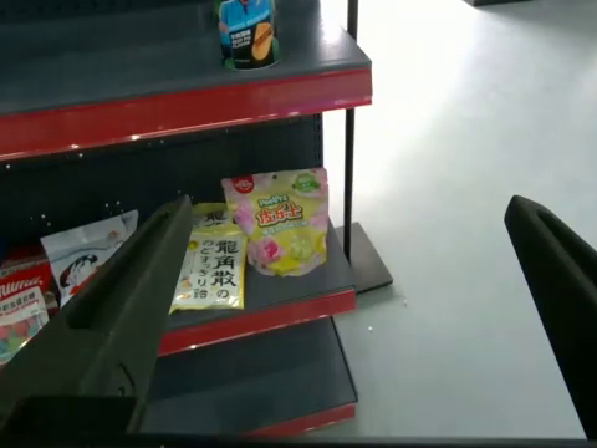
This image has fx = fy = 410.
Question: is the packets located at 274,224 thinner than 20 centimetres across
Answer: yes

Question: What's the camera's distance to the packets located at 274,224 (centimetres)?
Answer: Approximately 70.1 centimetres.

